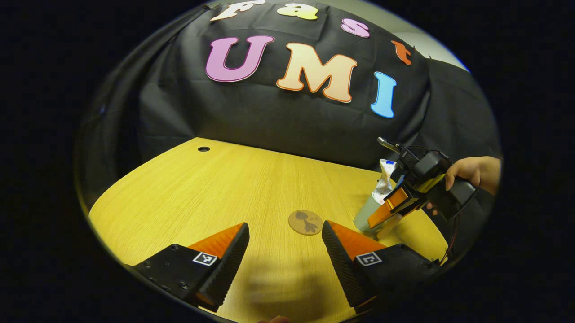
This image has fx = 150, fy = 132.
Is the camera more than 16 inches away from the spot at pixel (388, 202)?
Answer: No
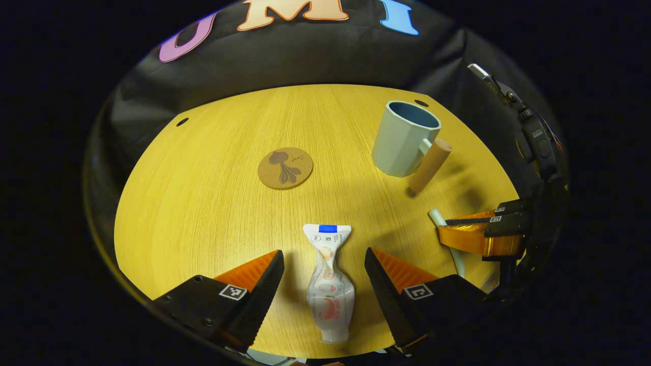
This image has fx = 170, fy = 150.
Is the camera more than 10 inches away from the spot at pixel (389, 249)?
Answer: No
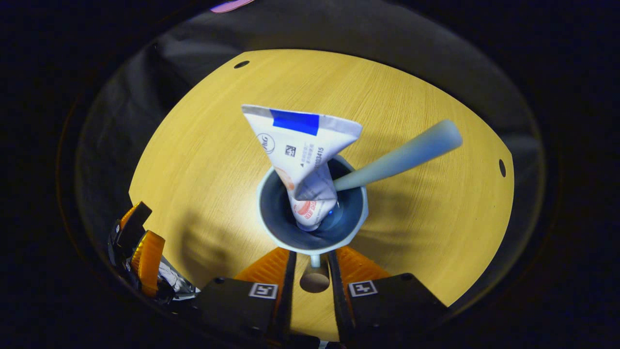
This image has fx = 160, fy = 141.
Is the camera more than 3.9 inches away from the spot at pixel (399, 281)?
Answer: No
